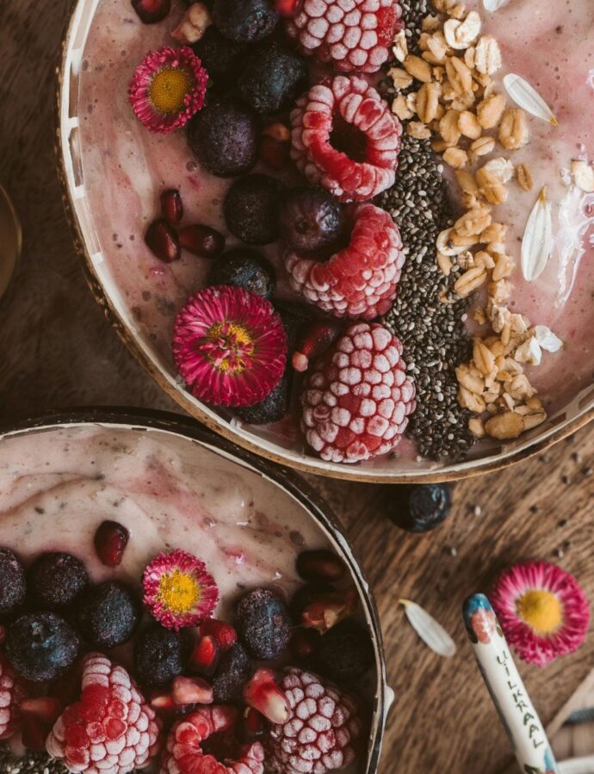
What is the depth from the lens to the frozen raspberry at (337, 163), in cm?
33.5
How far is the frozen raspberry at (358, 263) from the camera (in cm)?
33.5
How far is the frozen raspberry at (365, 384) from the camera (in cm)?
34.2
